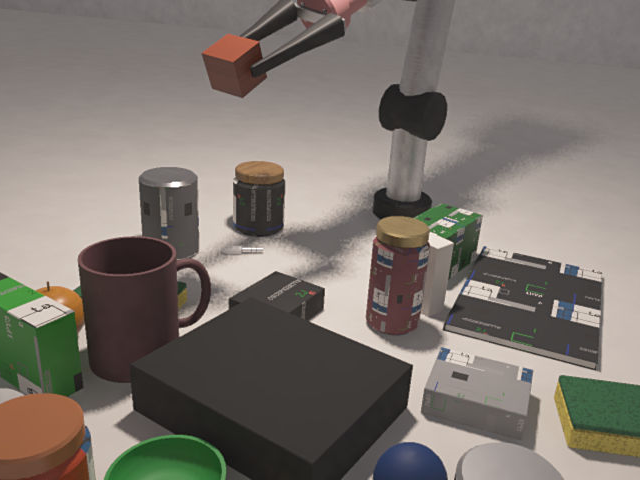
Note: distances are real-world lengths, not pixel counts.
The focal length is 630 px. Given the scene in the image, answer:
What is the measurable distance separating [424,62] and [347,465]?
0.630 meters

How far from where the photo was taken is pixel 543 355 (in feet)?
2.224

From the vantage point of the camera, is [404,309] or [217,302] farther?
[217,302]

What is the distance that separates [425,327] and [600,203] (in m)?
0.630

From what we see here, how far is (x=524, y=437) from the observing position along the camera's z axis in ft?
1.826

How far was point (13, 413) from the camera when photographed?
1.322ft

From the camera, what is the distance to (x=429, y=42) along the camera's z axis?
3.015 ft

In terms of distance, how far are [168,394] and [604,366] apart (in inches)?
18.00

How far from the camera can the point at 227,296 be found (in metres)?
0.765

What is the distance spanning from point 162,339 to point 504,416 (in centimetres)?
32.5

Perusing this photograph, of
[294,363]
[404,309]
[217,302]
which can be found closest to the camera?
[294,363]

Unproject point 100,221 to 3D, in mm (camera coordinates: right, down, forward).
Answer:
(-324, -27, 951)

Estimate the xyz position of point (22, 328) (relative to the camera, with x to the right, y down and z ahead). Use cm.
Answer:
(-25.1, 7.5, 54.7)

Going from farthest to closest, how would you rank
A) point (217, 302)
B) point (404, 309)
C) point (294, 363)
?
1. point (217, 302)
2. point (404, 309)
3. point (294, 363)

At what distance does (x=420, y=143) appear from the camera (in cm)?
97.1

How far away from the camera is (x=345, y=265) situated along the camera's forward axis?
860 millimetres

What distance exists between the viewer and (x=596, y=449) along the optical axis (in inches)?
21.27

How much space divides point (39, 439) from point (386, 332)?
1.296 feet

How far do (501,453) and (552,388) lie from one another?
0.551ft

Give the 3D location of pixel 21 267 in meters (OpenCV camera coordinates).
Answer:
(-0.371, 0.034, 0.806)

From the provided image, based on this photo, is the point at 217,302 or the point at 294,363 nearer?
the point at 294,363

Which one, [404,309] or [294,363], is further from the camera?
[404,309]

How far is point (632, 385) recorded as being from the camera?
0.588 meters
